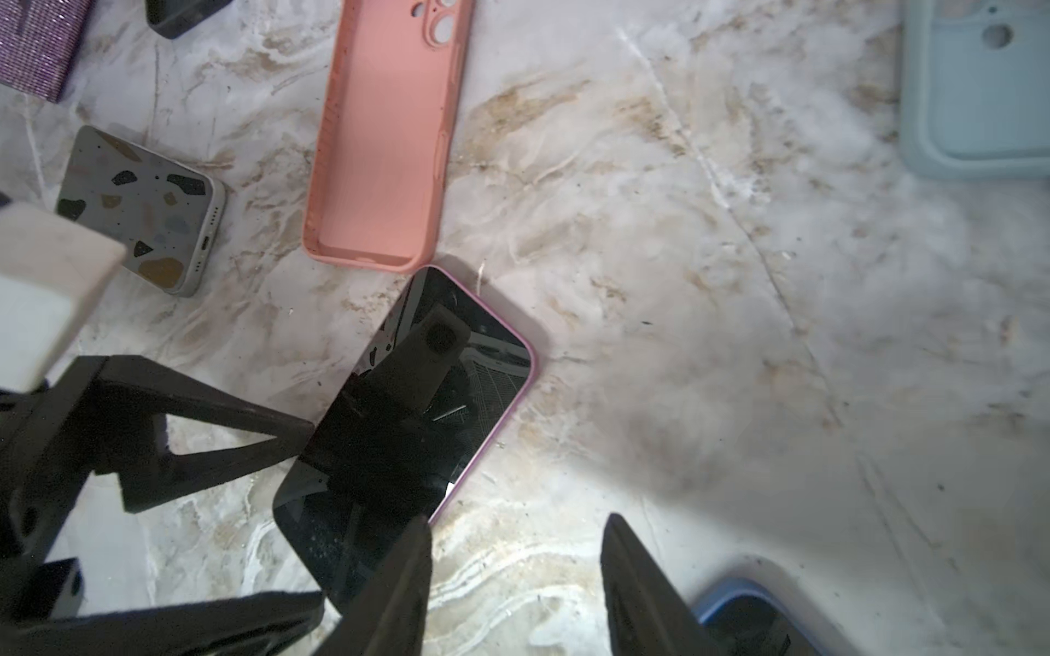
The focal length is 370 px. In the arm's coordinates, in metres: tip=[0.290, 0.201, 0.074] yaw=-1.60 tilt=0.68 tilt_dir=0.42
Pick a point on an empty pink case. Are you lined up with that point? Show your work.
Empty pink case: pixel (387, 143)
Going straight down, the gripper lands at: (562, 476)
Gap right in the picture ≈ -0.087 m
Gap up in the picture ≈ 0.150 m
Picture right, in the arm's axes = (cos(yaw), sin(yaw)) = (cos(-1.60), sin(-1.60)) = (-0.029, -1.000)
Picture up, in the arm's axes = (-sin(yaw), cos(yaw)) = (1.000, -0.029)
Move = gap right * picture right + gap up * picture up = -0.087 * (-0.029, -1.000) + 0.150 * (1.000, -0.029) = (0.153, 0.083) m
Goal = tip + move = (0.290, 0.201) + (0.153, 0.083) = (0.443, 0.284) m
Distance to move = sqrt(0.153^2 + 0.083^2) = 0.174 m
Lined up (within 0.02 m)? 0.174 >= 0.02, so no
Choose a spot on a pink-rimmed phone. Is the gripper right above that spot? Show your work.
Pink-rimmed phone: pixel (455, 393)
Going straight down, the gripper lands at: (562, 476)
Gap right in the picture ≈ -0.045 m
Gap up in the picture ≈ 0.032 m
Picture right, in the arm's axes = (cos(yaw), sin(yaw)) = (cos(-1.60), sin(-1.60)) = (-0.029, -1.000)
Picture up, in the arm's axes = (-sin(yaw), cos(yaw)) = (1.000, -0.029)
Move = gap right * picture right + gap up * picture up = -0.045 * (-0.029, -1.000) + 0.032 * (1.000, -0.029) = (0.033, 0.044) m
Goal = tip + move = (0.290, 0.201) + (0.033, 0.044) = (0.323, 0.245) m
Distance to move = sqrt(0.033^2 + 0.044^2) = 0.055 m
Lined up (within 0.02 m)? 0.055 >= 0.02, so no
